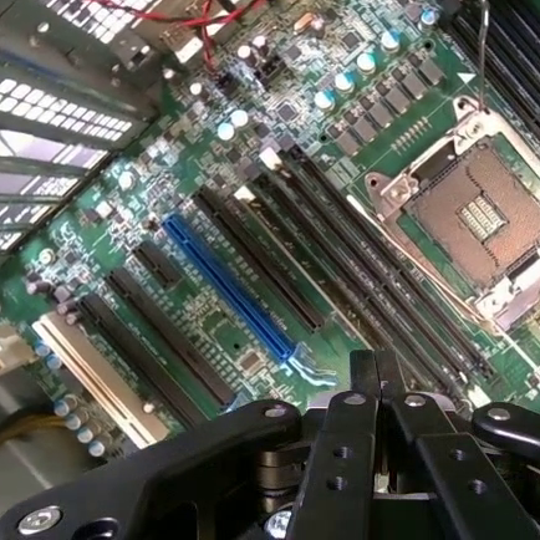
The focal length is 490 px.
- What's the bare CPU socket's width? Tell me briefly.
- Probably around 5.8 centimetres.
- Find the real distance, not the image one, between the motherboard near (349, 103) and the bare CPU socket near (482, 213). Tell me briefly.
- approx 8.3 centimetres
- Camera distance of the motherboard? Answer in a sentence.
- It's about 23.7 centimetres away.
